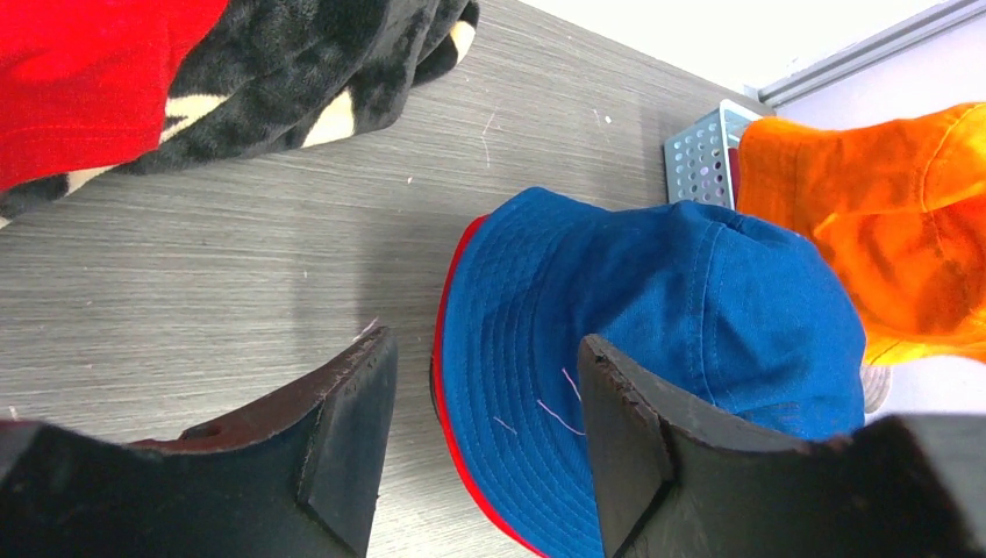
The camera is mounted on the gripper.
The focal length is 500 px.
* **remaining fingertip advance to the orange hat at (874, 188) (cm):** 19.8
* **the blue hat at (700, 285) L/R of the fingertips:** right
* **the orange hat at (874, 188) lateral offset from the fingertips (cm; use signs: + is right):** 27.7
